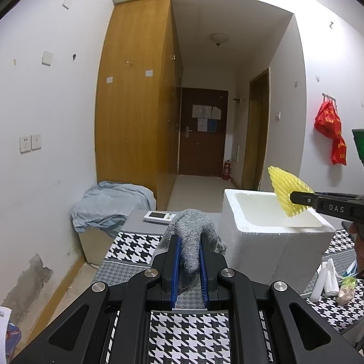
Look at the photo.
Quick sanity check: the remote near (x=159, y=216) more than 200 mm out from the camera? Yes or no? Yes
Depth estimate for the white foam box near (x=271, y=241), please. Measured from the camera, the white foam box near (x=271, y=241) is 19.7 cm away.
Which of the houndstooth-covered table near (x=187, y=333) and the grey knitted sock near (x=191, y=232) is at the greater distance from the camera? Of the houndstooth-covered table near (x=187, y=333) and the grey knitted sock near (x=191, y=232), the camera is farther from the houndstooth-covered table.
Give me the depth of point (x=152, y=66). The estimated depth of point (x=152, y=66) from the camera is 120.7 cm.
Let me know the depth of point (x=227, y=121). Along the camera's viewing axis, point (x=227, y=121) is 368.7 cm out.
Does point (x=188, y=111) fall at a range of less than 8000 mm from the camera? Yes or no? Yes
